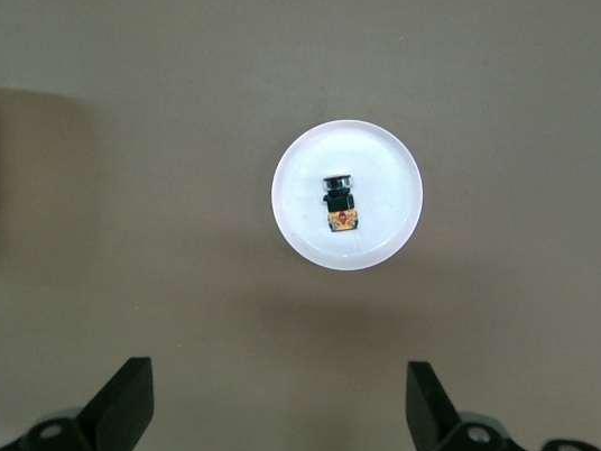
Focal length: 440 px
From where the picture was taken, the spot at pixel (483, 68) is about 20.1 inches away.
The spot at pixel (456, 279) sits 21.8 inches from the camera.
The spot at pixel (413, 56) has a depth from the camera of 20.3 inches.
From the viewpoint of this photo, the spot at pixel (90, 101) is 22.2 inches away.
Looking through the camera, the spot at pixel (567, 236) is about 20.9 inches away.
